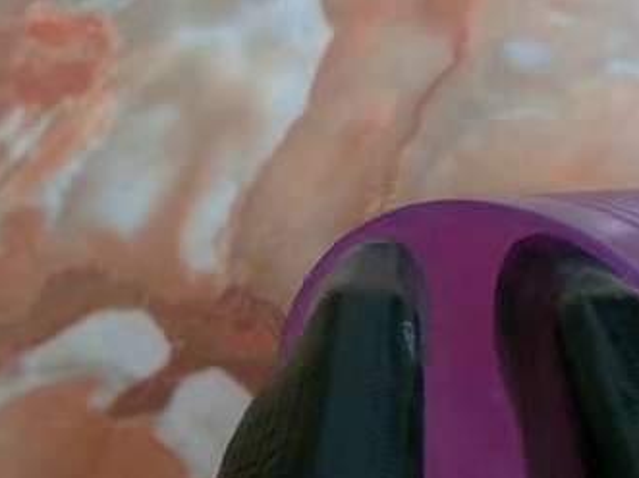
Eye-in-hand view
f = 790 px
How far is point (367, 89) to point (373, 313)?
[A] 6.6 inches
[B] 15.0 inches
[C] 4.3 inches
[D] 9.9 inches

A

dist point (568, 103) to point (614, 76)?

0.7 inches

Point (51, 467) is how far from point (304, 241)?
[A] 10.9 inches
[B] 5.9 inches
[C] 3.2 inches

C

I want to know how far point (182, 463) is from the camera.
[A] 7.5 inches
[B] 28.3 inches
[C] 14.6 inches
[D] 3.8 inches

A

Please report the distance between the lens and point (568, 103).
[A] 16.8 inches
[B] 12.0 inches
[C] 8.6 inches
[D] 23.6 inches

C

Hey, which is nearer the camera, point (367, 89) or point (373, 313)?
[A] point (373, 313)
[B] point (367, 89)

A

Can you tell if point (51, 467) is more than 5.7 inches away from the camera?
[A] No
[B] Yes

B

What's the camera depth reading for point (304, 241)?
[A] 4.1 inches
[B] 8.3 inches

B

